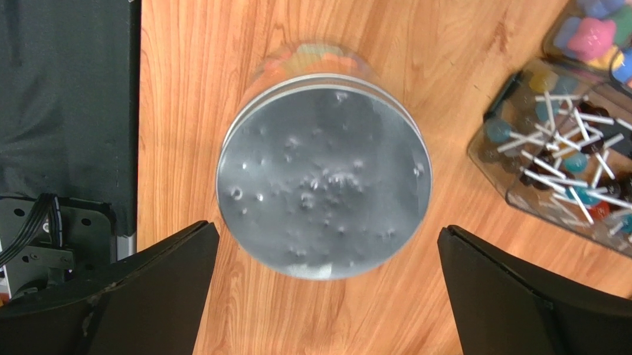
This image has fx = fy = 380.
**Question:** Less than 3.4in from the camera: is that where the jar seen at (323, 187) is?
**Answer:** no

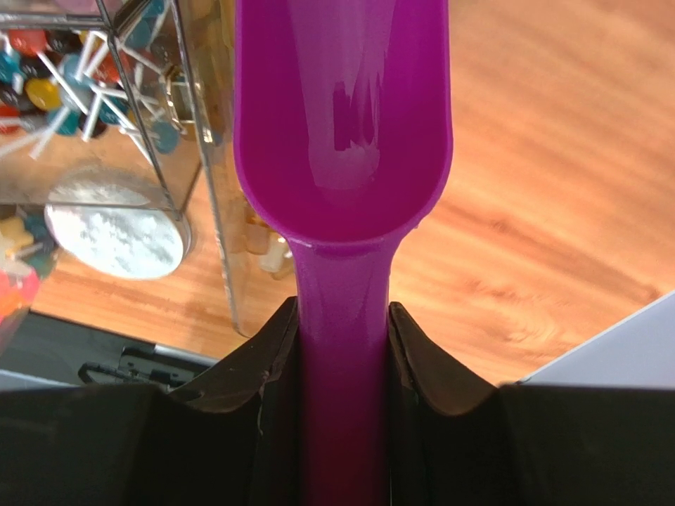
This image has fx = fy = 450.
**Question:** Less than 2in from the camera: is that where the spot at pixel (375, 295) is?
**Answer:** no

